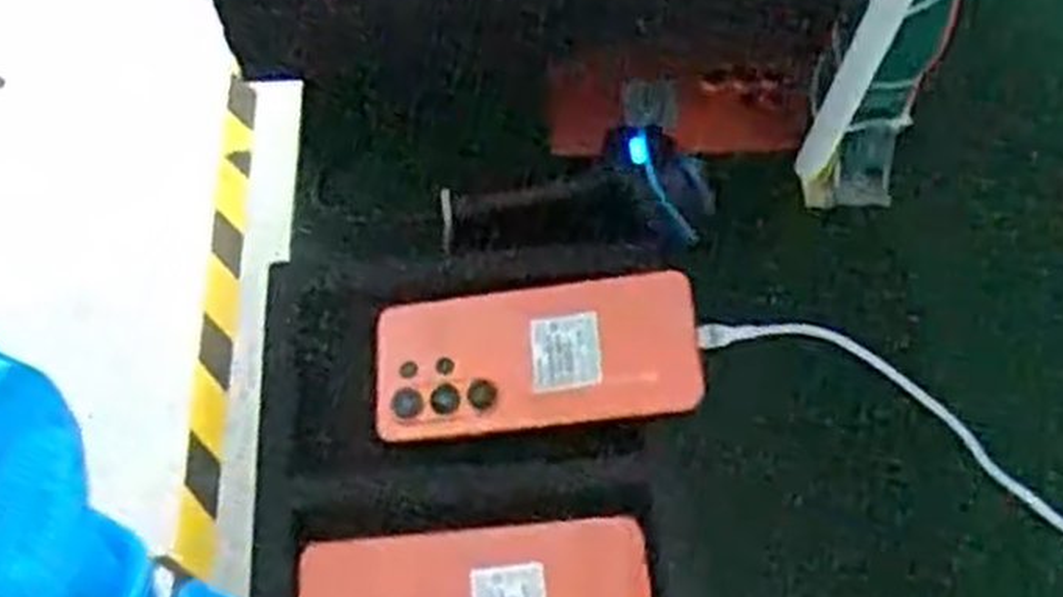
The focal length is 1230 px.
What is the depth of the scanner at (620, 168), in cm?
75.0
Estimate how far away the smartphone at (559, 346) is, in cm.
65.7
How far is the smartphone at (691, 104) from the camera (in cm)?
89.4
